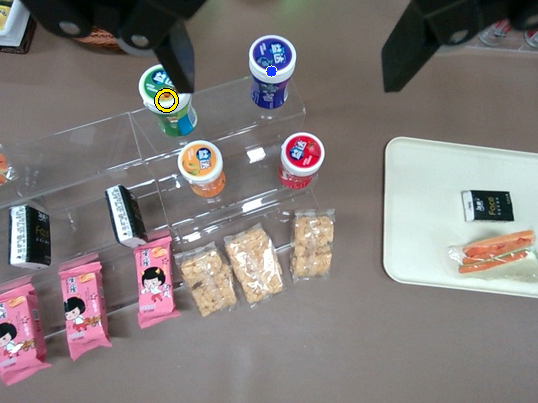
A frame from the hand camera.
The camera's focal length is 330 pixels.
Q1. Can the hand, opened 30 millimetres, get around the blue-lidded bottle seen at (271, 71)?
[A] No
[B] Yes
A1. [A] No

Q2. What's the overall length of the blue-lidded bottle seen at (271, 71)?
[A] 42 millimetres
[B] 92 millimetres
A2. [B] 92 millimetres

